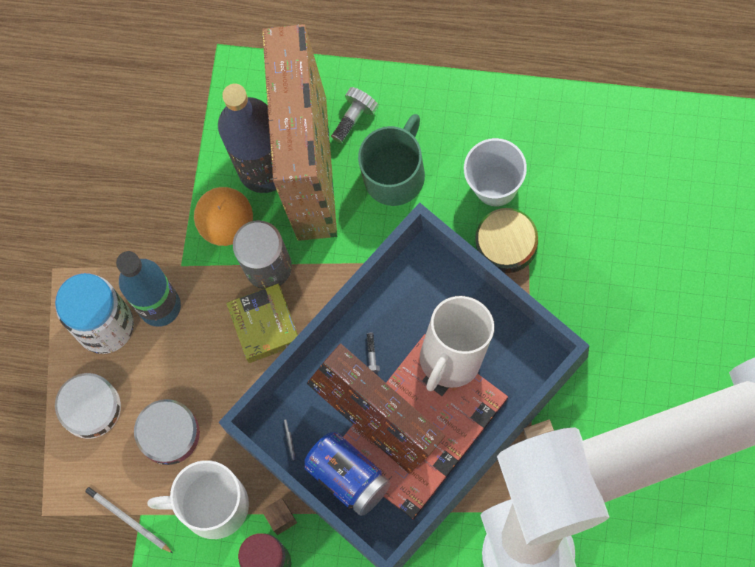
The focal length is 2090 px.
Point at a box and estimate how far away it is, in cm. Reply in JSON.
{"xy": [262, 322], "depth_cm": 284.1}
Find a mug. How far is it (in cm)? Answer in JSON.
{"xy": [456, 342], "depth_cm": 282.7}
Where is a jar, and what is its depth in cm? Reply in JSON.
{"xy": [346, 473], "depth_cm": 272.6}
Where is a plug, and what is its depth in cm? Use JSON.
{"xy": [290, 442], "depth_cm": 281.5}
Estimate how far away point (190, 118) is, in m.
3.868
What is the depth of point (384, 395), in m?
2.711
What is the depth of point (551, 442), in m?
2.211
